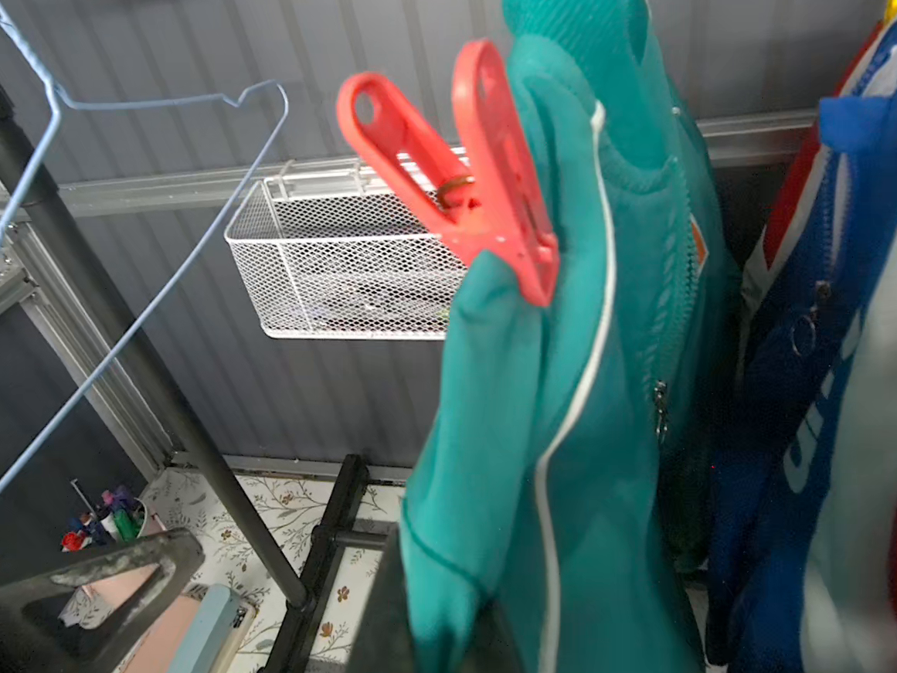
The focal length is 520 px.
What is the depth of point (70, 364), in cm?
77.6
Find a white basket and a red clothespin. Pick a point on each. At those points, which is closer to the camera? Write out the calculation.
White basket: pixel (346, 268), depth ~ 46.5 cm
Red clothespin: pixel (485, 214), depth ~ 10.0 cm
Comparison: 10.0 < 46.5
Answer: red clothespin
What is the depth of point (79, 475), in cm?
78.9
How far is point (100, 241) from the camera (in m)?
0.686
